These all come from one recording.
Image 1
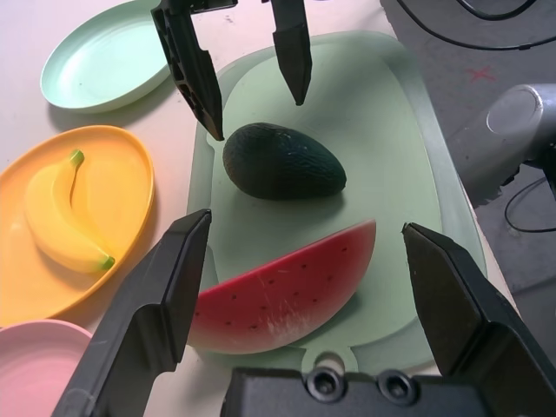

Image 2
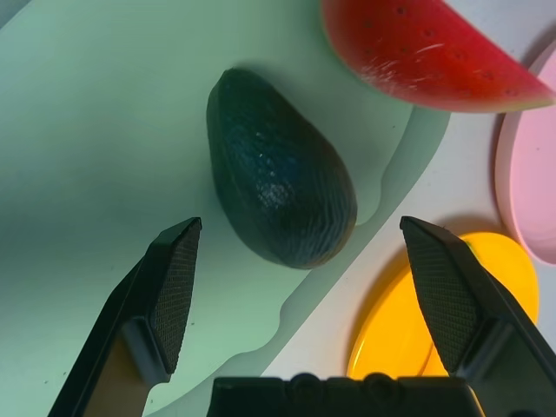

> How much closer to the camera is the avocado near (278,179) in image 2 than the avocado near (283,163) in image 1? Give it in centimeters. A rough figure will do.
9 centimeters
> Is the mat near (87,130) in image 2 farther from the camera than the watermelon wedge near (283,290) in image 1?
no
